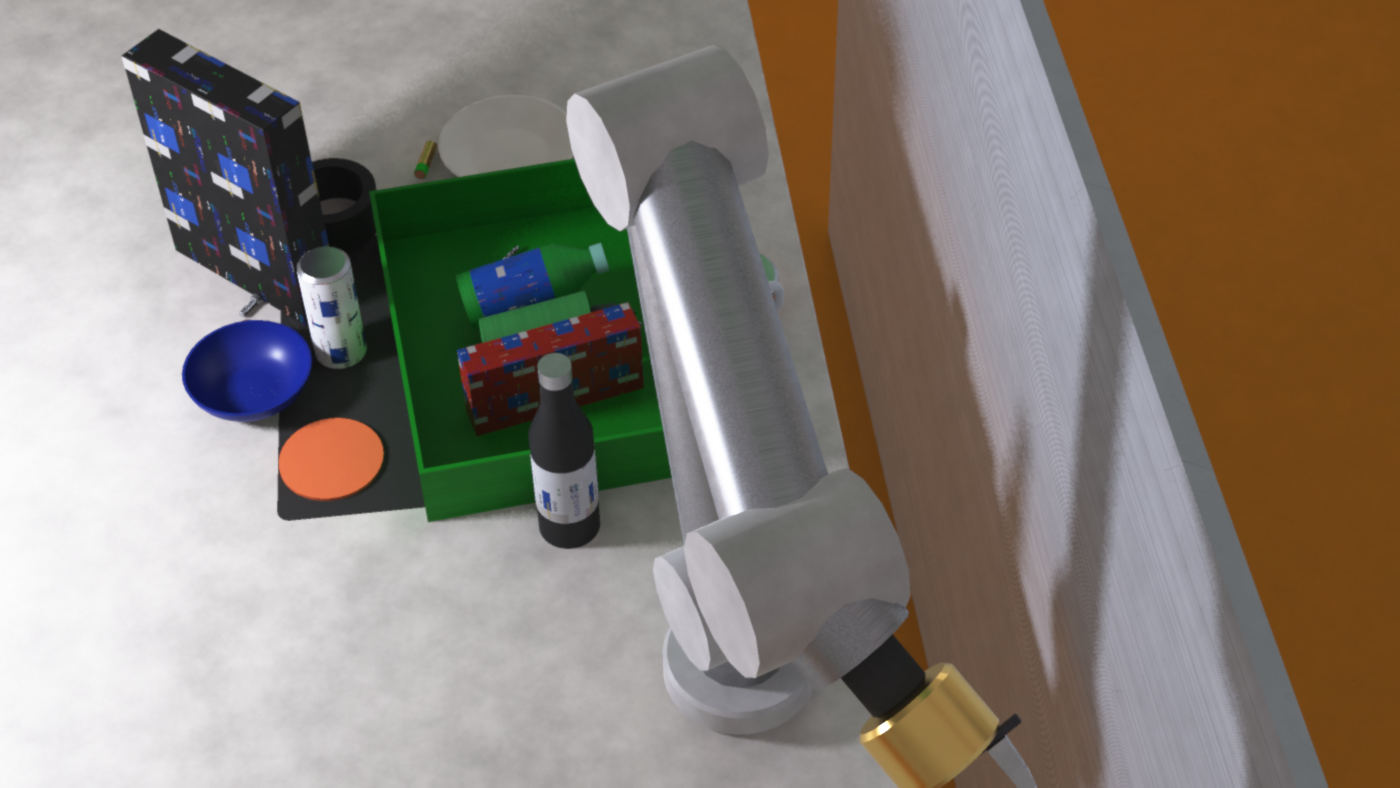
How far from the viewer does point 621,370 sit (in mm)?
2156

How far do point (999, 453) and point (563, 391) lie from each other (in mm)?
489

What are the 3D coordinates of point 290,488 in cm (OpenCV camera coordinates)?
(-40.5, 9.3, 211.0)

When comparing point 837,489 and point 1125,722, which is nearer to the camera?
point 837,489

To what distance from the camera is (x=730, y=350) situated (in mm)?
1482

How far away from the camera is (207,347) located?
7.213 ft

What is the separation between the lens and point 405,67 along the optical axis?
2.53 metres

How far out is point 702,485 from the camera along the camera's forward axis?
1752mm

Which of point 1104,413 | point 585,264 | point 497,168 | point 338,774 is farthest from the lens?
point 497,168

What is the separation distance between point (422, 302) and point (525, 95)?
324mm

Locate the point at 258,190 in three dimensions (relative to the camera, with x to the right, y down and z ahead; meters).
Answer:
(-0.441, -0.203, 2.132)

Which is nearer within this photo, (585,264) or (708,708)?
(708,708)

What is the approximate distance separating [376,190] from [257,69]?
13.81 inches

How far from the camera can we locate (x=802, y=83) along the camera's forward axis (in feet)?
11.36

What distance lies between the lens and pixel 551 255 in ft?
7.20

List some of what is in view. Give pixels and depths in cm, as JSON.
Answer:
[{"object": "box", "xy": [228, 168], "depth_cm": 214.1}]

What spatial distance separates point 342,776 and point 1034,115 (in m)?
0.84

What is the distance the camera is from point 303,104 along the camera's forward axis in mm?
2492
